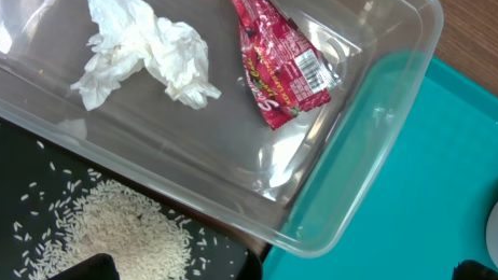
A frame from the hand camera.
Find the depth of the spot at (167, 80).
268 millimeters
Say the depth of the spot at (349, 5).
298 millimeters
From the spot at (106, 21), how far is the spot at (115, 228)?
169 millimeters
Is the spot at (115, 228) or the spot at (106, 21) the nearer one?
the spot at (106, 21)
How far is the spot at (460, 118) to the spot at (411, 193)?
89 millimeters
